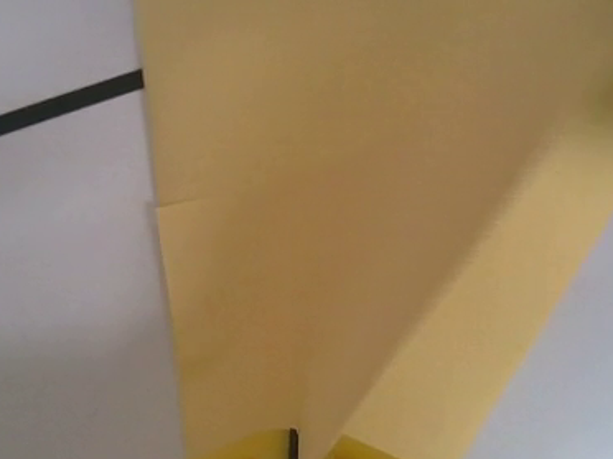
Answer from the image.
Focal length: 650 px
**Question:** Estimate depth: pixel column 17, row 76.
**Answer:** 11.6 centimeters

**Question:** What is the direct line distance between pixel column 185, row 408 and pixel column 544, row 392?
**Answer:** 6.3 centimeters

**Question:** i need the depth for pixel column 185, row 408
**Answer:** 10.7 centimeters

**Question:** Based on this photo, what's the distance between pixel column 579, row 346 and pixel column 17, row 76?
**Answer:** 11.3 centimeters

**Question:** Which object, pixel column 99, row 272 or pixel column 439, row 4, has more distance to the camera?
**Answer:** Pixel column 439, row 4

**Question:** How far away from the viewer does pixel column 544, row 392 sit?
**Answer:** 11.6 centimeters

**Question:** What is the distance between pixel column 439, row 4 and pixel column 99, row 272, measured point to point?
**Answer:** 8.4 centimeters

